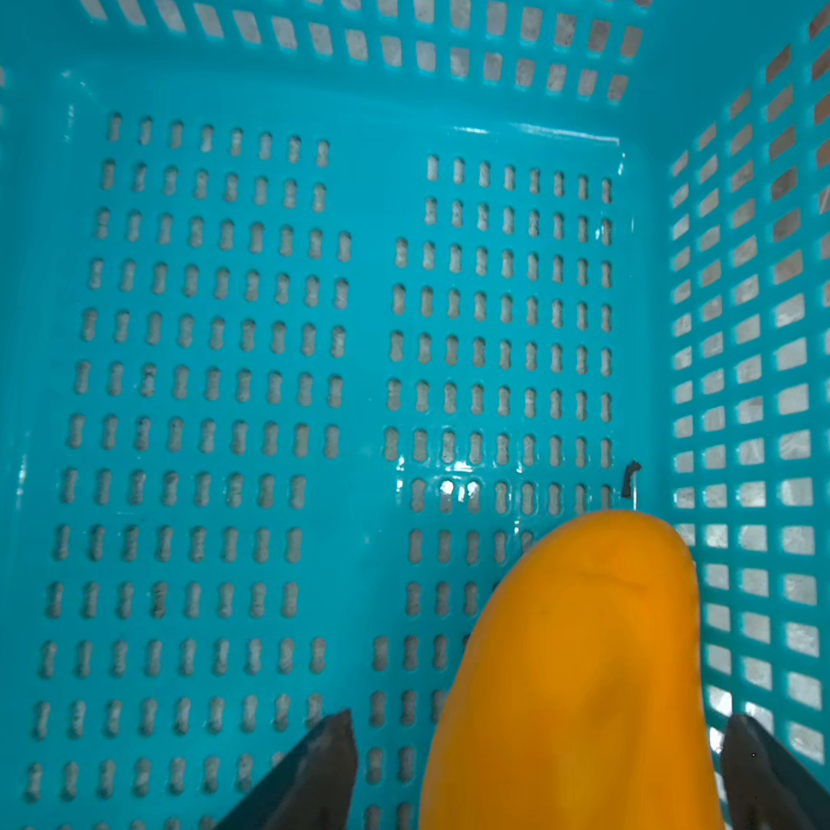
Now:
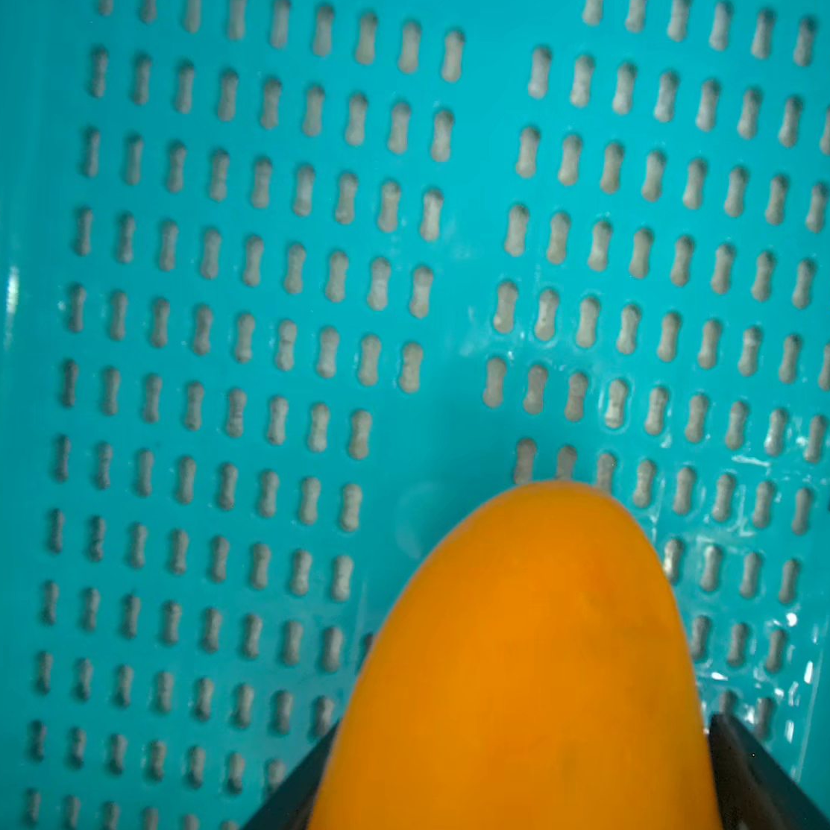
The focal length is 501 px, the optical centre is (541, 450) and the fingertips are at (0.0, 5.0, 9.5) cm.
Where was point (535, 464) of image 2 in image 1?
[425, 495]
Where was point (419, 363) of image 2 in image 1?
[337, 438]
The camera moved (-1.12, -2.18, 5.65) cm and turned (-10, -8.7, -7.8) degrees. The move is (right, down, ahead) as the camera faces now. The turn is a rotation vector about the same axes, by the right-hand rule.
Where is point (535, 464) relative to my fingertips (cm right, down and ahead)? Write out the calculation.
Match in image 1: (425, 495)
Lens distortion: small
Without the rotation = (425, 495) rotated by (10, 8.7, 7.8) degrees = (504, 397)
Shift in y = 397 - 464 = -67 px
Pixels from centre = 397 - 450 = -53 px
Depth = (focal length * move down - pixels from centre * move ahead) / shift = (501 * (-2.18) - (-53) * 5.65) / (-67) = (-1092.18 - (-299.45)) / (-67) = -792.73 / (-67) = 11.8 cm
Right of the camera = (x - centre x) * depth / focal length = (535 - 541) * 11.8 / 501 = -0.1 cm
Down from the camera = (y - centre y) * depth / focal length = (464 - 450) * 11.8 / 501 = 0.3 cm
Offset = (right, down, depth) - fingertips = (-0.1, 0.3, 11.8) - (0.0, 5.0, 9.5) = (-0.1, -4.7, 2.3) cm
If I closed now, would that point be between the fingertips? no
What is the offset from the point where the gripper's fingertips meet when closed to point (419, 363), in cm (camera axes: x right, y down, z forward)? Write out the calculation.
Match in image 1: (337, 438)
Lens distortion: small, but non-square pixels can throw off triangulation
Depth ≈ 11.2 cm
Right of the camera = (x - centre x) * depth / focal length = (419 - 541) * 11.2 / 501 = -2.7 cm
Down from the camera = (y - centre y) * depth / focal length = (363 - 450) * 11.2 / 501 = -1.9 cm
Offset = (right, down, depth) - fingertips = (-2.7, -1.9, 11.2) - (0.0, 5.0, 9.5) = (-2.7, -6.9, 1.7) cm
If I closed now, would that point be between the fingertips? no
